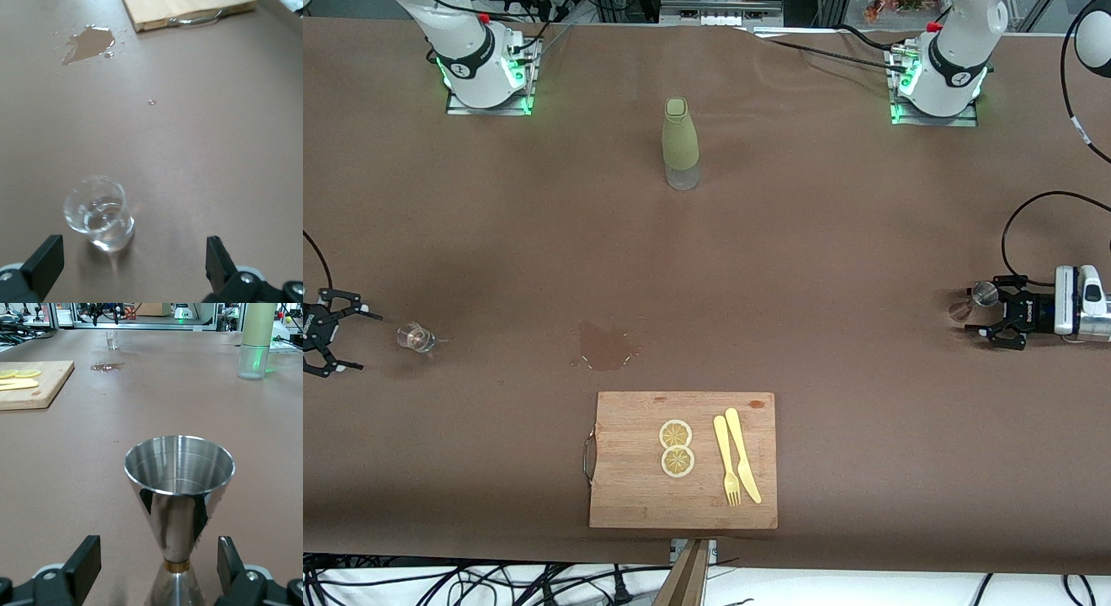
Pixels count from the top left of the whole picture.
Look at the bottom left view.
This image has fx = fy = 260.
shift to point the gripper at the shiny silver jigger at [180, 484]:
1.3cm right; 4.7cm up
